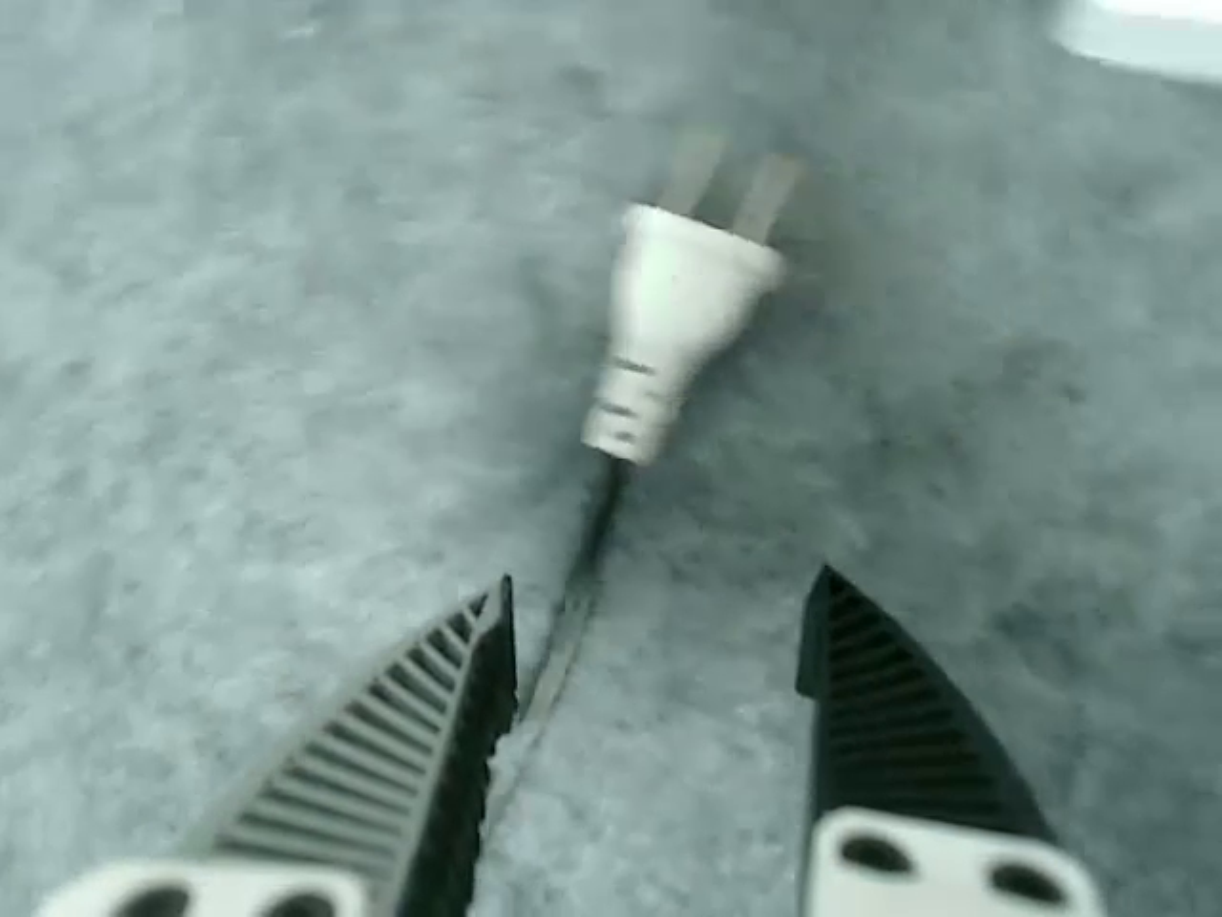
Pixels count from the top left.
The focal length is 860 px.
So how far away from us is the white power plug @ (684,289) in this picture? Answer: 13.3cm
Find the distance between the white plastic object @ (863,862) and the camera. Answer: 7.6cm
